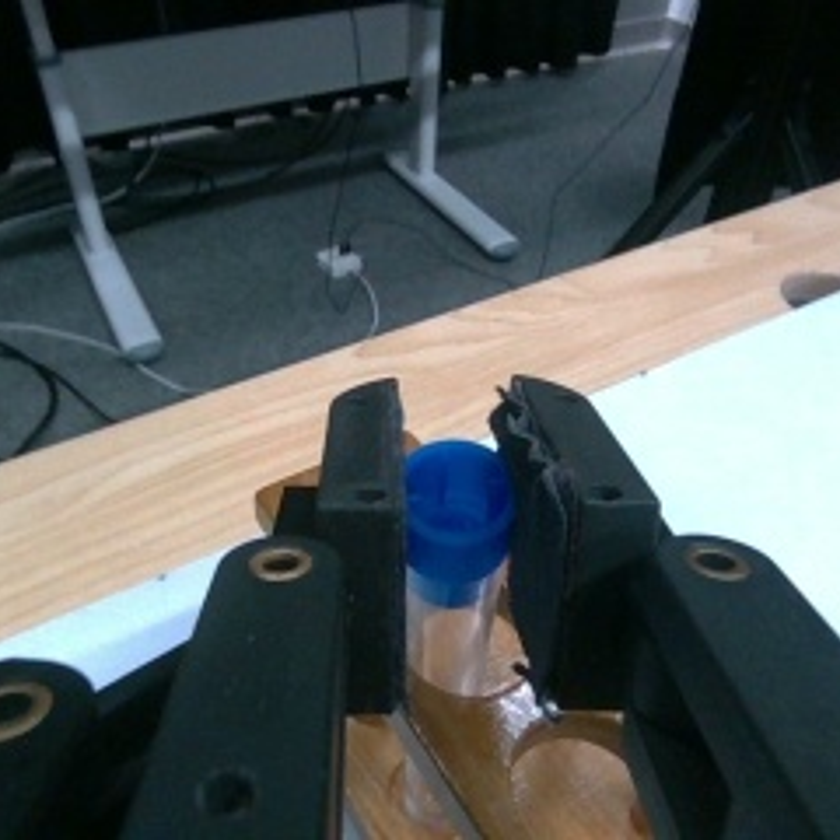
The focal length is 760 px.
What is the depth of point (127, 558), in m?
0.262
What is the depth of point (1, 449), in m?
1.158
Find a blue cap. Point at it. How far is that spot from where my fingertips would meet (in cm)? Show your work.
Where the fingertips would meet: at (446, 471), depth ≈ 11.4 cm
Blue cap: at (460, 502), depth ≈ 9.1 cm
Ahead = object depth − fingertip depth = 9.1 − 11.4 = -2.3 cm
Right of the fingertips ≈ 0.0 cm
Down from the fingertips ≈ 0.2 cm
Distance = √(ahead² + right² + down²) = √((-2.3)² + 0.0² + 0.2²) = 2.3 cm
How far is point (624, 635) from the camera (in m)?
0.078
